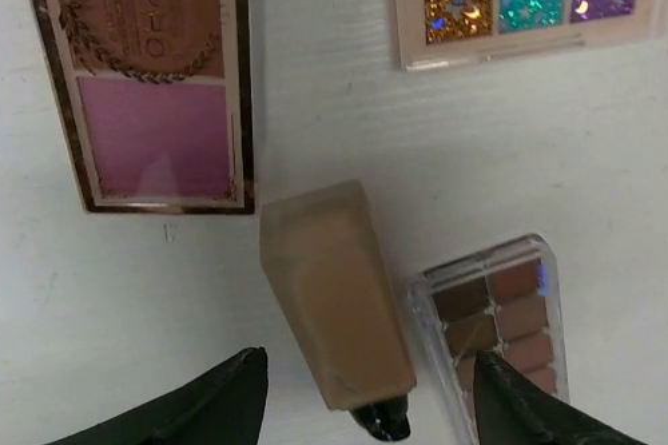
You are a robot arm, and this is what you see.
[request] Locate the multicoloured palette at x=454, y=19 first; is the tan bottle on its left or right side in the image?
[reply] Left.
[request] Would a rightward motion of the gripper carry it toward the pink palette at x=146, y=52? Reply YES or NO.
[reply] NO.
